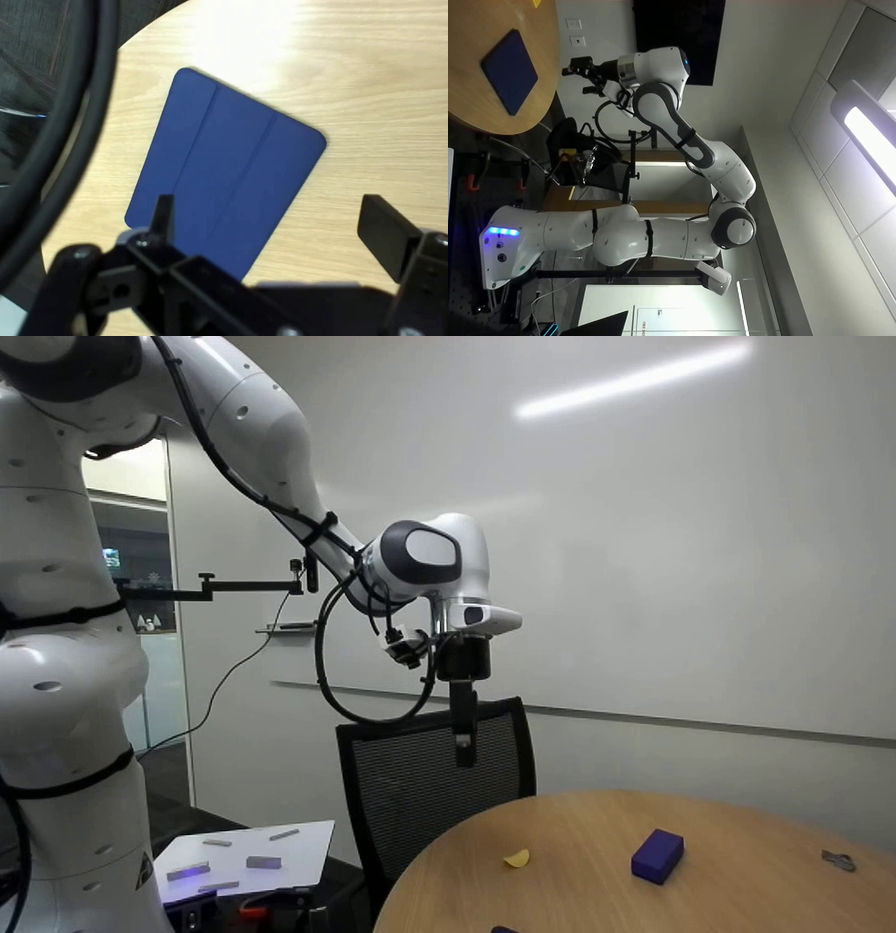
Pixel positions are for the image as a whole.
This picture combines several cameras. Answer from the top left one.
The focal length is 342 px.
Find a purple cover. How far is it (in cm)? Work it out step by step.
Location: (222, 172)
Edges: (151, 143), (286, 209)
Size in pixels = √((286 - 151)² + (209 - 143)²) = 150 px
Physical size ≈ 19.8 cm
Depth = focal length × physical size / size in pixels = 342 × 19.8 / 150 = 45.1 cm
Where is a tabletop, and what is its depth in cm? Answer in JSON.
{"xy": [391, 117], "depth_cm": 37.3}
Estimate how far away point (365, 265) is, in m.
0.445
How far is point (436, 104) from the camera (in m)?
0.355
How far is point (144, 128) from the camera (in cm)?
46.0
